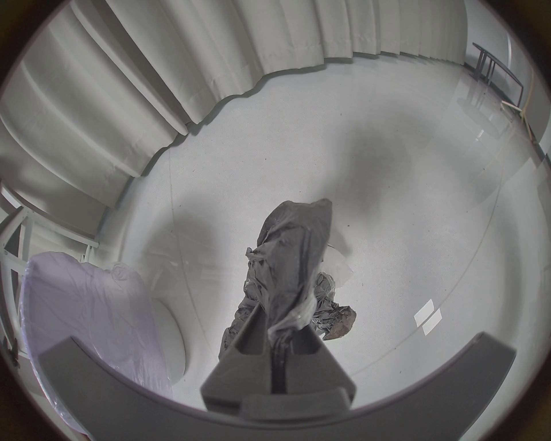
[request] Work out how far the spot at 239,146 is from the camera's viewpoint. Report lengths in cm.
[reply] Somewhere near 30.4 centimetres.
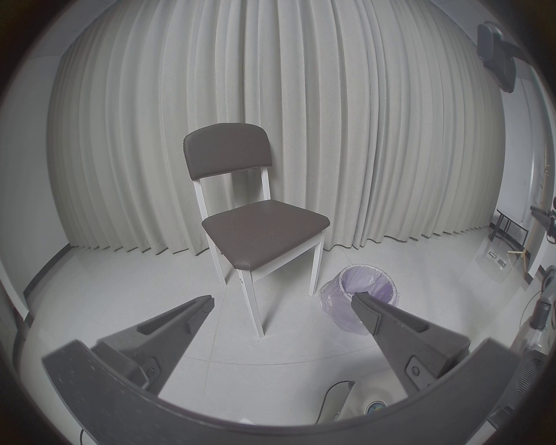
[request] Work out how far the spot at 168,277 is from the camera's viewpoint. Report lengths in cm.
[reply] Somewhere near 79.9 centimetres.
